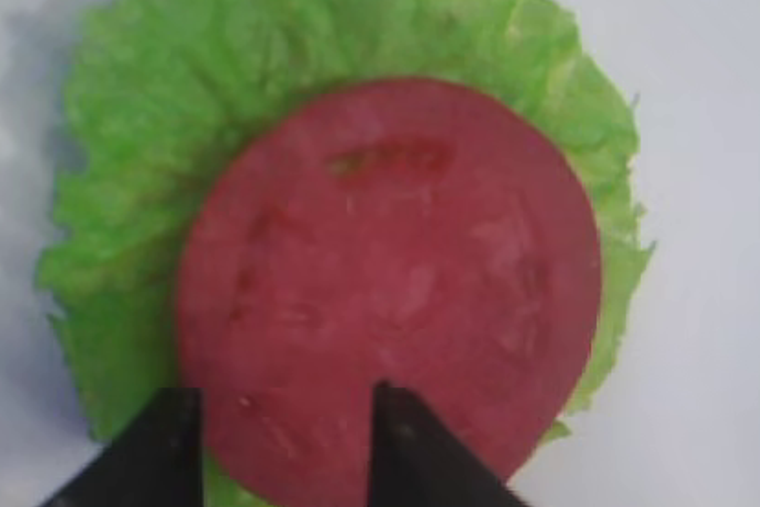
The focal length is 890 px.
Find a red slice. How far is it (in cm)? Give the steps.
Position in the image: (428, 239)
Edges: (183, 362), (595, 228)
Size in pixels = √((595 − 183)² + (362 − 228)²) = 433 px
Actual size ≈ 7.5 cm
Distance = focal length × actual size / size in pixels = 890 × 7.5 / 433 = 15.4 cm
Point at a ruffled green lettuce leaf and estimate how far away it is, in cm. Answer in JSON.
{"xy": [241, 24], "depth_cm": 15.8}
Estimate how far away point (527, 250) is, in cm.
15.1
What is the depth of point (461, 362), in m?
0.15
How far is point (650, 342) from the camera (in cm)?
20.8
